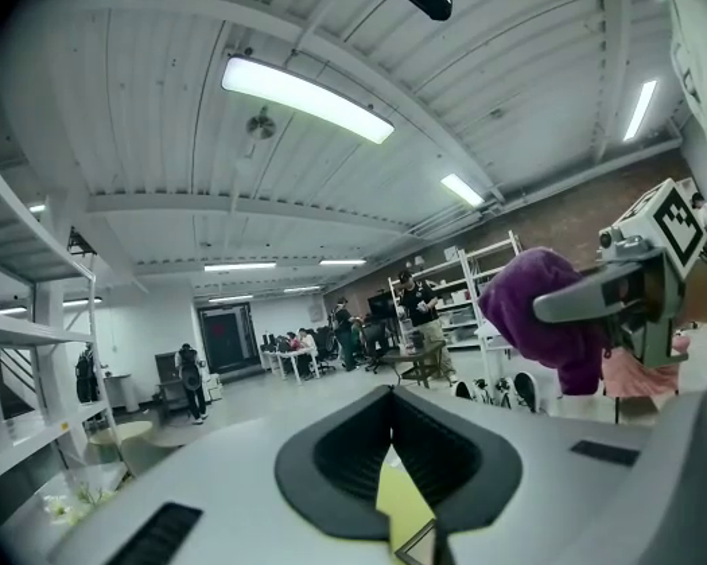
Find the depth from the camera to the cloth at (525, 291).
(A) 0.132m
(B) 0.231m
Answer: (A)
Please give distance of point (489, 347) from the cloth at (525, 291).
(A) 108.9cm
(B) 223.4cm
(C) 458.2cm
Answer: (B)
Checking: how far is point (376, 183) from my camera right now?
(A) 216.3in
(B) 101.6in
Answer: (B)
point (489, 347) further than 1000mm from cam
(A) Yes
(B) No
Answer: (A)
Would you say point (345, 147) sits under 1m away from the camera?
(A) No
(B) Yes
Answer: (A)
